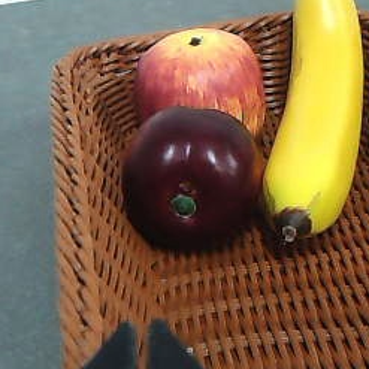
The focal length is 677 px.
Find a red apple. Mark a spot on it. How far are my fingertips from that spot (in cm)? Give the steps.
Where the fingertips would meet: pixel (147, 341), depth ≈ 12.3 cm
Red apple: pixel (202, 74), depth ≈ 33.6 cm
Forward = object depth − fingertip depth = 33.6 − 12.3 = 21.3 cm
Right of the fingertips ≈ 2.9 cm
Down from the fingertips ≈ -8.2 cm
Total distance = √(forward² + right² + down²) = √(21.3² + 2.9² + (-8.2)²) = 23.0 cm
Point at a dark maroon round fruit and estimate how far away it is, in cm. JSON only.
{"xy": [191, 177], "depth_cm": 29.1}
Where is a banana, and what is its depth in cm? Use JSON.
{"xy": [318, 74], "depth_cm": 34.4}
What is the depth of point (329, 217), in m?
0.295
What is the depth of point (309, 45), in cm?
36.0
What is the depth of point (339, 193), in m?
0.296
